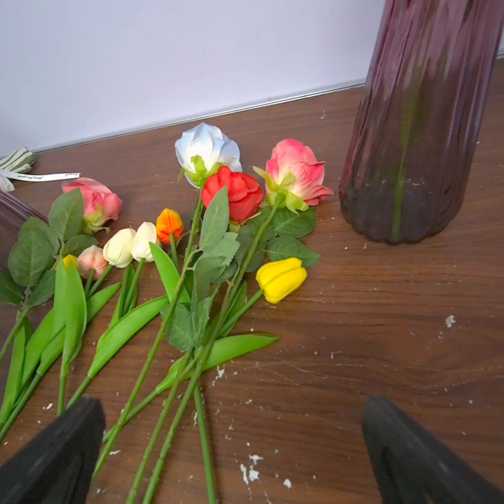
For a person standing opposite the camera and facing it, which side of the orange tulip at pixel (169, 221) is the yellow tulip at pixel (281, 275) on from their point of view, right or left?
left
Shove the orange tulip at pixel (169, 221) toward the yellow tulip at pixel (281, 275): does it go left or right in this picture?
right
